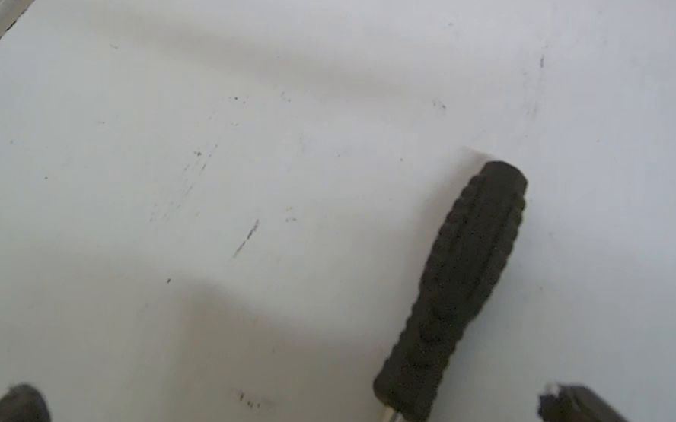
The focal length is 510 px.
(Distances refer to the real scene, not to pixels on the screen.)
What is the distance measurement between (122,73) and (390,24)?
0.112m

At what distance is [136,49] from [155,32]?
0.036 ft

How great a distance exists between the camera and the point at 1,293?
0.529ft

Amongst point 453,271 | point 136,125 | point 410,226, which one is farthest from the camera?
point 136,125

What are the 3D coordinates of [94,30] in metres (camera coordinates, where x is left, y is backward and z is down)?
(0.108, -0.209, -0.075)

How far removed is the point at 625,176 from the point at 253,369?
0.428ft

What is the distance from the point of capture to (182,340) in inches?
6.07

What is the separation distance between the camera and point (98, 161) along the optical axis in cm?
18.1

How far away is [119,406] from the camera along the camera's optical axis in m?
0.147

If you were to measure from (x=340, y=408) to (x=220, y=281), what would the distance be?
0.161 ft

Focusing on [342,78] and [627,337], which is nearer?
[627,337]

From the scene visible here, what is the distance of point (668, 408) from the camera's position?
0.145m

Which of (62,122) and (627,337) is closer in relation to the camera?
(627,337)

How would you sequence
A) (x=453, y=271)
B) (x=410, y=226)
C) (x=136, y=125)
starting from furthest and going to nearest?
1. (x=136, y=125)
2. (x=410, y=226)
3. (x=453, y=271)

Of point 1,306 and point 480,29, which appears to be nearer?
point 1,306

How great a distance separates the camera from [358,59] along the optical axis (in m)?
0.197

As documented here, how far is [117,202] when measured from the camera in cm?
17.3

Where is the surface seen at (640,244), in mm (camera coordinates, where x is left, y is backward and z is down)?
(-90, -163, 8)

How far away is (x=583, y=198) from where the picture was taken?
0.558 feet

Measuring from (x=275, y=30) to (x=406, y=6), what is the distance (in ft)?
0.185

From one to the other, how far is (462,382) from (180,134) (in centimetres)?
12.0

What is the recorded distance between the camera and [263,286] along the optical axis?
0.160 meters

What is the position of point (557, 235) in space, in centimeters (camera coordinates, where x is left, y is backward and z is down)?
(-6.7, -16.5, 0.6)
